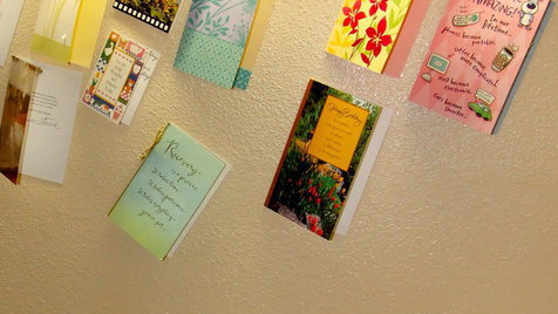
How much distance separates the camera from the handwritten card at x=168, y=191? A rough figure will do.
152cm
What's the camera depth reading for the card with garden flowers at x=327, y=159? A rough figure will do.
148cm
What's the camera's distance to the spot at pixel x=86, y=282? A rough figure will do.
157cm
